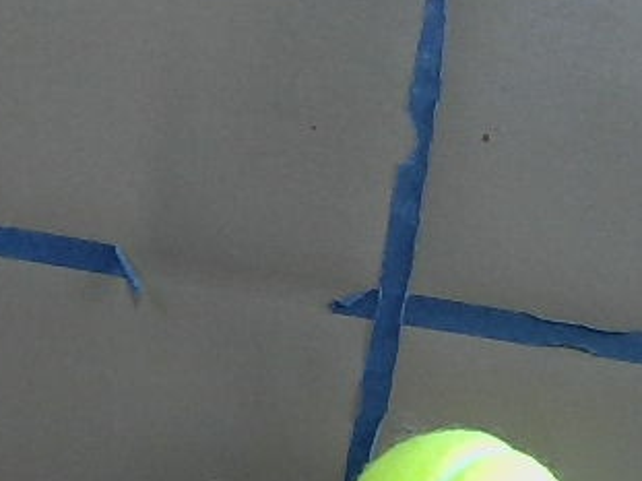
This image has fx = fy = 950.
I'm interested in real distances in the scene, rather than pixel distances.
The point at (254, 465) and the point at (271, 325): distance? Reply in plain English.
=> Just about 1.8 inches.
From where this photo was taken, how far away is the point at (607, 434)? Reply in plain English.
=> Somewhere near 11.3 inches.
From this vantage point, how far off is the point at (232, 180)? Reply in plain English.
=> Estimated at 12.4 inches.
Say the depth of the point at (329, 137). Reply in plain English.
=> About 12.3 inches.
